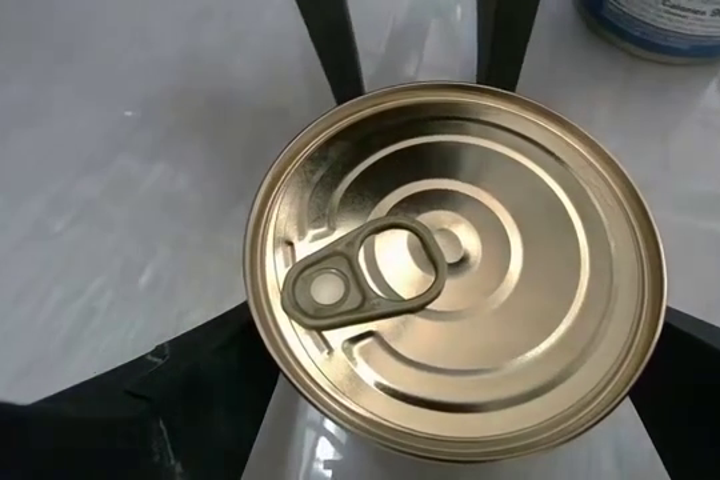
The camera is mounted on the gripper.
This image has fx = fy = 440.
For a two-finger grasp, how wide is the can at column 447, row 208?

Probably around 80 millimeters.

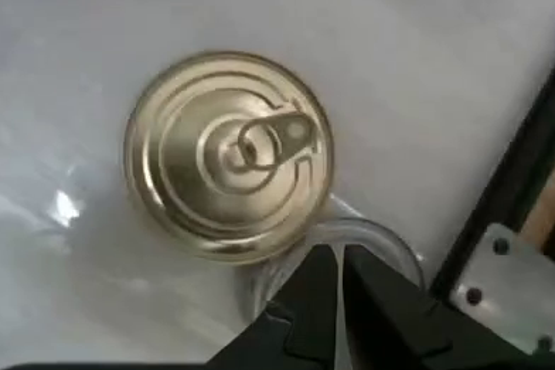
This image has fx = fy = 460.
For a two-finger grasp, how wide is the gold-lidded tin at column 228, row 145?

Probably around 106 millimeters.

